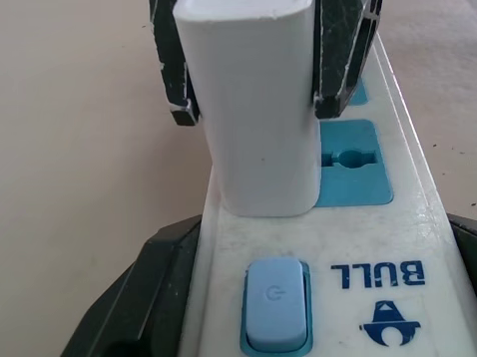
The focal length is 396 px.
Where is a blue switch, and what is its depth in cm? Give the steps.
Location: (276, 307)
Edge pixels: (275, 257), (275, 352)
Apparent size = 352 − 257 = 95 px
Physical size ≈ 1.9 cm
Distance from the camera = focal length × physical size ÷ apparent size = 396 × 1.9 ÷ 95 = 7.9 cm
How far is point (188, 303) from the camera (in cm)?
7.9
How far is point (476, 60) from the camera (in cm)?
19.2
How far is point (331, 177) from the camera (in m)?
0.10
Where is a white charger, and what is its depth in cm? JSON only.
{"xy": [256, 108], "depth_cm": 6.9}
